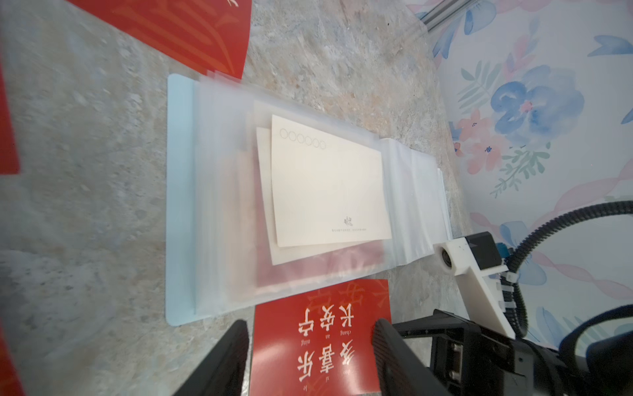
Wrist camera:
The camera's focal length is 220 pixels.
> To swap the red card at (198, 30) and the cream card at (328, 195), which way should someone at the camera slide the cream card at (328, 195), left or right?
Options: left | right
left
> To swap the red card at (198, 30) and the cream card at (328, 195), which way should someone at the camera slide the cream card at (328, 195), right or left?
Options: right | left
left
